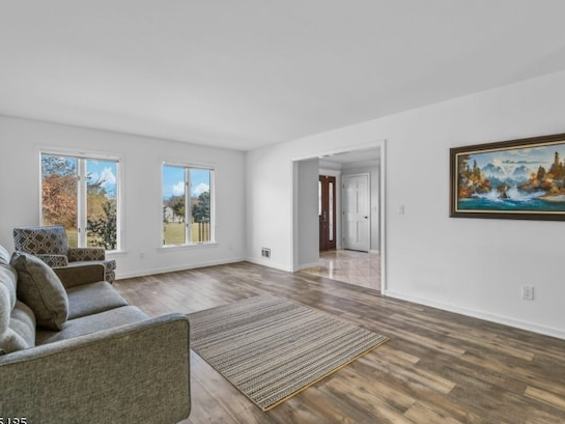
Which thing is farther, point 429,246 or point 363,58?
point 429,246

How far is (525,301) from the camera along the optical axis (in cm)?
277

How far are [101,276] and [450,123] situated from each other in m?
3.93

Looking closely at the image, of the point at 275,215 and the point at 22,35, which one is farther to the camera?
the point at 275,215

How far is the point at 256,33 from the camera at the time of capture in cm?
213

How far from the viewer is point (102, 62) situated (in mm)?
2608

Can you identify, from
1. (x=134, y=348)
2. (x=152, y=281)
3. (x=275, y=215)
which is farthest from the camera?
(x=275, y=215)

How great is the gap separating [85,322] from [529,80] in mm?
4092

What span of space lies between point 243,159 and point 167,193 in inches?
68.2

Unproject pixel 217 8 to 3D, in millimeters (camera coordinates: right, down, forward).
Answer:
(-394, -1243, 1874)

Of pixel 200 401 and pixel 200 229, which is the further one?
pixel 200 229

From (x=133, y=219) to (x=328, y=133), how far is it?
352cm

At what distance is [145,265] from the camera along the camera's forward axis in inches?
210

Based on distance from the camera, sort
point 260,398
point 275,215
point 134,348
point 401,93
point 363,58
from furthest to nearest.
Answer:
point 275,215 > point 401,93 > point 363,58 > point 260,398 > point 134,348

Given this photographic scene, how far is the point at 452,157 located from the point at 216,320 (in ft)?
10.2

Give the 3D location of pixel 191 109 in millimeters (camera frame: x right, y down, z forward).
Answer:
(-1107, -1260, 3782)

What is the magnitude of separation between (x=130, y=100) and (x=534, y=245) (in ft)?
14.6

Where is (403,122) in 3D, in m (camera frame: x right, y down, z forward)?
(1.54, -1.13, 3.71)

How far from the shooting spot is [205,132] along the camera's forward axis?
4.91 meters

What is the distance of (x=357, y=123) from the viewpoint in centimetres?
430

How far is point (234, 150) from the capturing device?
21.0 feet

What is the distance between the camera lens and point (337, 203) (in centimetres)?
846

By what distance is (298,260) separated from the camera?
5.60m
